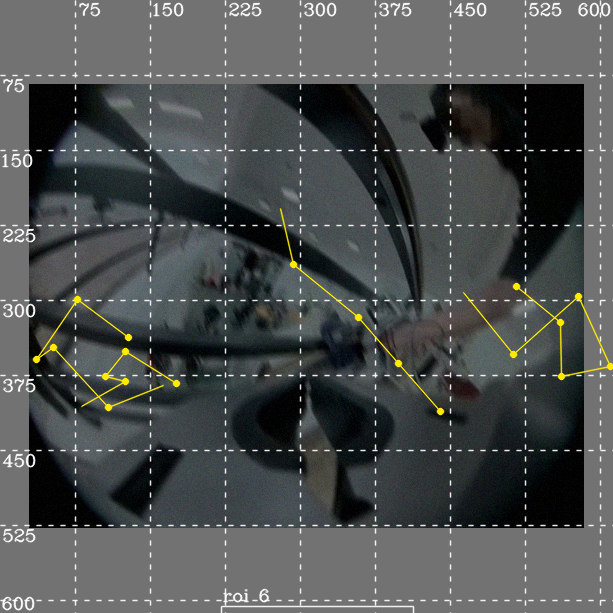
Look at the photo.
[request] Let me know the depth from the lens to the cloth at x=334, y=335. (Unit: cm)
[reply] I'd say 35.5 centimetres.
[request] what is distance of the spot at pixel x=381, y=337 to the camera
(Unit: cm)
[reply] Around 27.1 centimetres.
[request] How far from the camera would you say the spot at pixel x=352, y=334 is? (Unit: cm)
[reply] Roughly 31.7 centimetres.
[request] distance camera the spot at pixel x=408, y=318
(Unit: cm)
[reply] Looks like 25.4 centimetres.
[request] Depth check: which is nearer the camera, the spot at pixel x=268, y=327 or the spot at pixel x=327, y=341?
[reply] It's the spot at pixel x=327, y=341.
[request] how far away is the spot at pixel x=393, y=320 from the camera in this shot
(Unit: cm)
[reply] Close to 24.6 centimetres.
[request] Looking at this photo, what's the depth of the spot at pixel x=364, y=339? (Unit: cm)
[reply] It's about 28.2 centimetres away.
